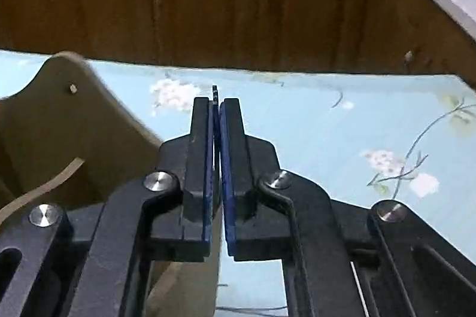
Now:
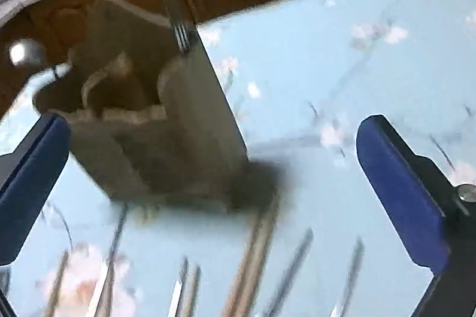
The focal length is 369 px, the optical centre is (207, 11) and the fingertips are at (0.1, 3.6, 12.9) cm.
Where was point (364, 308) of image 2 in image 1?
out of view
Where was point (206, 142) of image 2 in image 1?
[180, 314]
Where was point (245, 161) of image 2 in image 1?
out of view
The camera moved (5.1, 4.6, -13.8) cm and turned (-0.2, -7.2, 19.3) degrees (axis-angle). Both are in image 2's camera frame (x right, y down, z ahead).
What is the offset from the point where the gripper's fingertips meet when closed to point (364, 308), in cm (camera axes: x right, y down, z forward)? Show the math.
Match in image 1: out of view, so can't triangulate
Estimated depth: about 14.9 cm
Right of the camera: about 9.3 cm
Down from the camera: about 17.6 cm
Offset = (right, down, depth) - fingertips = (9.3, 17.6, 14.9) - (0.1, 3.6, 12.9) = (9.2, 14.0, 2.0) cm
Is that point where the fingertips would close? no
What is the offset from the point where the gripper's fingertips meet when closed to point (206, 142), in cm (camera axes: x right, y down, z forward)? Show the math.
Match in image 1: (180, 314)
Lens distortion: too large to triangulate
Estimated depth: about 25.0 cm
Right of the camera: about -0.1 cm
Down from the camera: about 9.3 cm
Offset = (right, down, depth) - fingertips = (-0.1, 9.3, 25.0) - (0.1, 3.6, 12.9) = (-0.2, 5.7, 12.1) cm
Is that point where the fingertips would close? no
